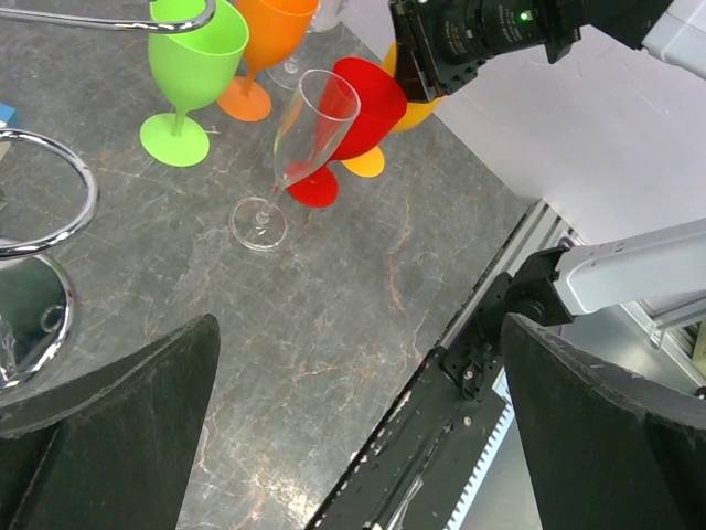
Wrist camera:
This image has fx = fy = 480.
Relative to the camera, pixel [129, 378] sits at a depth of 10 cm.
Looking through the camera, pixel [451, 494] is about 50 cm away.
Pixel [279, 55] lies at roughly 53 cm from the camera.
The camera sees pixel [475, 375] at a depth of 58 cm.
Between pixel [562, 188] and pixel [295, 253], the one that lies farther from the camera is pixel [562, 188].
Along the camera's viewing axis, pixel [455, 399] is 56 cm out.
